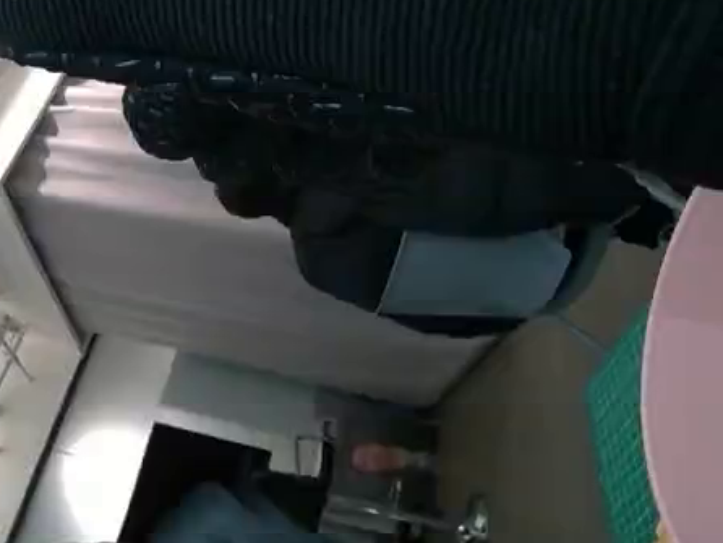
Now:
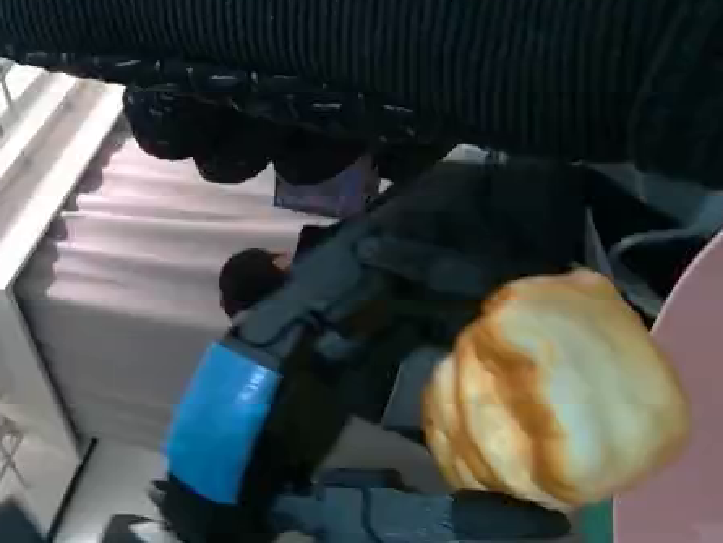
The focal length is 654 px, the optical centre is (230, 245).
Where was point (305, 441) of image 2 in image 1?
moved
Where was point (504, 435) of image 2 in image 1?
moved
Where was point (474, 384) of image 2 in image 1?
moved
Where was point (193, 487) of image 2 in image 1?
moved
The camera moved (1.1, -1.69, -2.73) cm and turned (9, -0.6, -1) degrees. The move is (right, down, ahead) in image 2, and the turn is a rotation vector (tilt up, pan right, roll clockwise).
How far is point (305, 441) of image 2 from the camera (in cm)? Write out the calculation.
In image 1: it moved, so can't triangulate
Estimated depth ~ 19.6 cm
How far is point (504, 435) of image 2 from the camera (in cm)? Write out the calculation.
In image 1: it moved, so can't triangulate
Estimated depth ~ 13.7 cm
